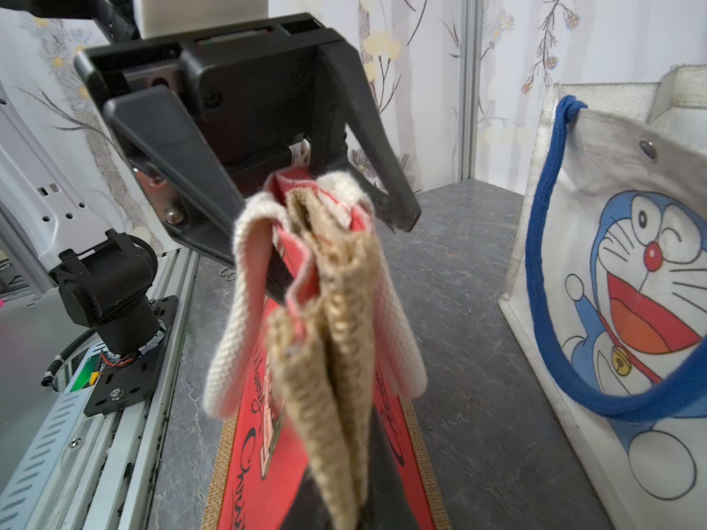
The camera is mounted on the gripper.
From the viewpoint of this photo, pixel (x=648, y=505) is 202 mm away.
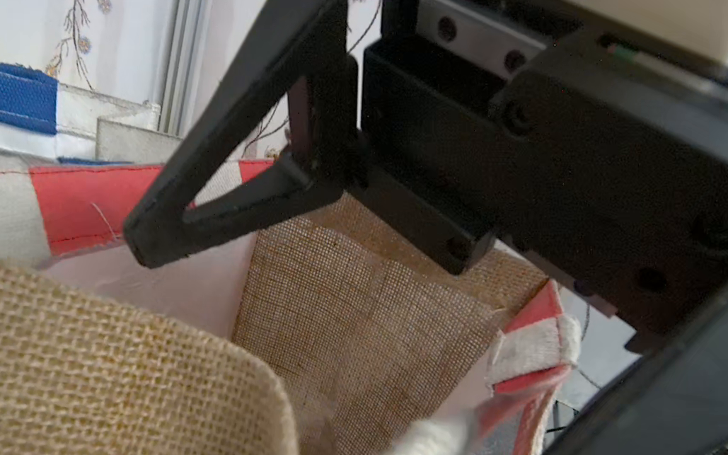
From the viewpoint of this photo, pixel (x=189, y=141) is 118 mm away.
